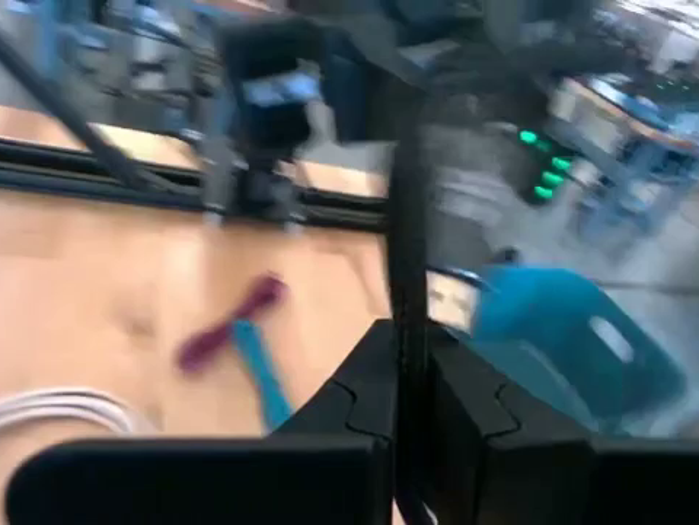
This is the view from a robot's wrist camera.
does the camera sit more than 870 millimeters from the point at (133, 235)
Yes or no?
No.
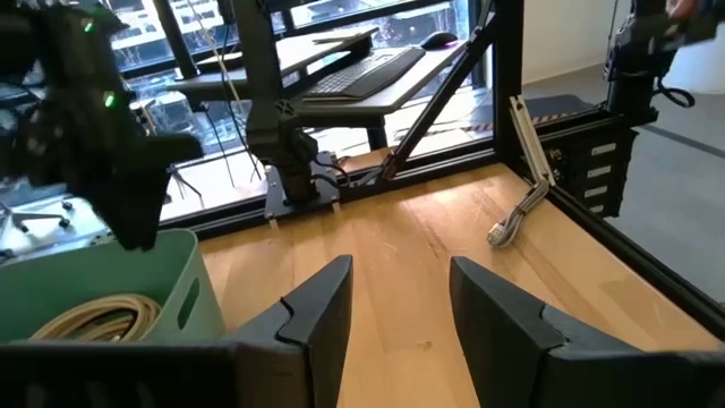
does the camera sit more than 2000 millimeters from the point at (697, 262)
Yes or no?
No.
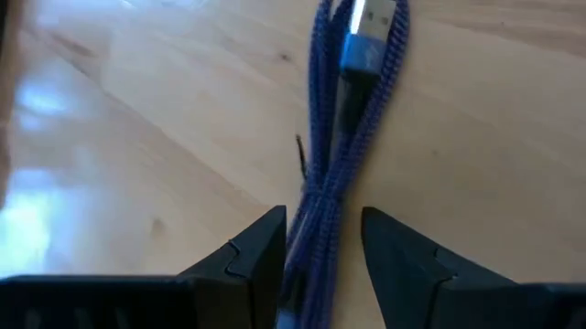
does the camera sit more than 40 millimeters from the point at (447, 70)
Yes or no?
Yes.
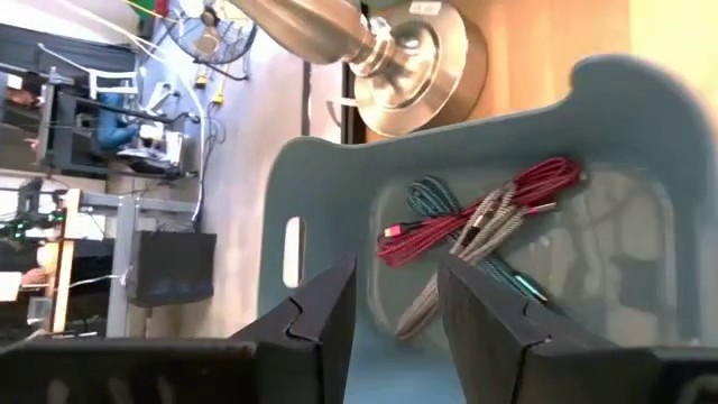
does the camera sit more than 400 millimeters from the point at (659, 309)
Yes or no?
No.
